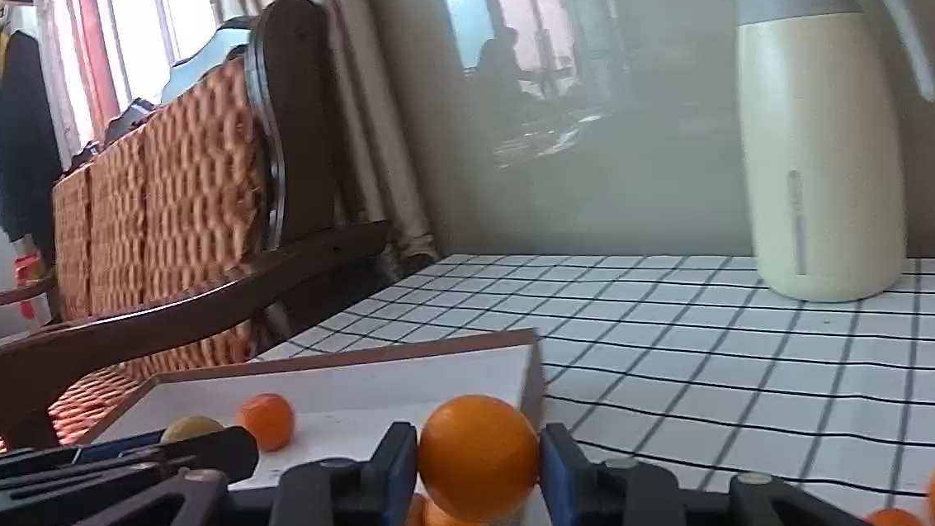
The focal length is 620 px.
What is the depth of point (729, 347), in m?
0.405
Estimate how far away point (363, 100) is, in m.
0.807
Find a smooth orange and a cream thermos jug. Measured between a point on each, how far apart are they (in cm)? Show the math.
Smooth orange: at (266, 414), depth ≈ 39.6 cm
Cream thermos jug: at (821, 146), depth ≈ 38.4 cm
Offset in the image plane ≈ 43.1 cm
Depth offset = 39.6 - 38.4 = 1.2 cm
Distance = sqrt(offset in the image plane^2 + depth offset^2) = sqrt(43.1^2 + 1.2^2) = 43.1 cm
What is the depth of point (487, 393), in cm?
40.9
